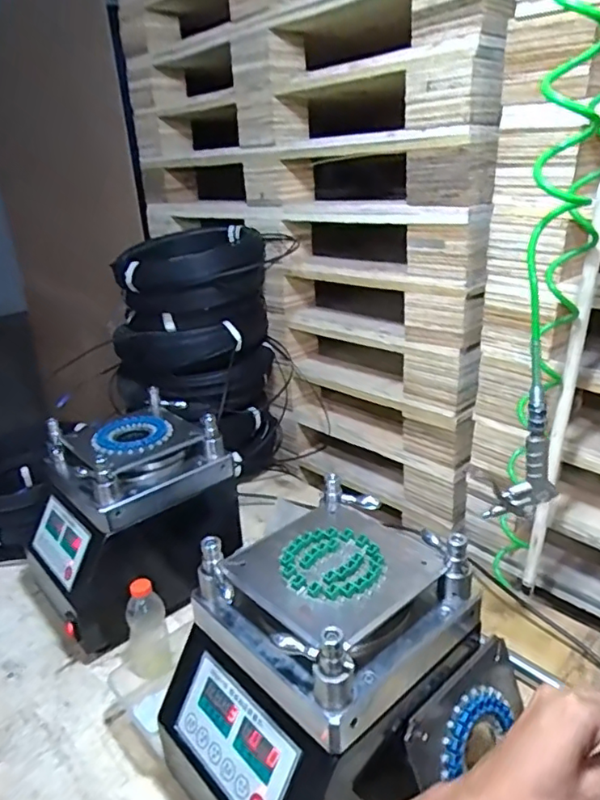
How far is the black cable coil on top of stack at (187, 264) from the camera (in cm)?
120.8
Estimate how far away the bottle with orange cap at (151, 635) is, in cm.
77.9
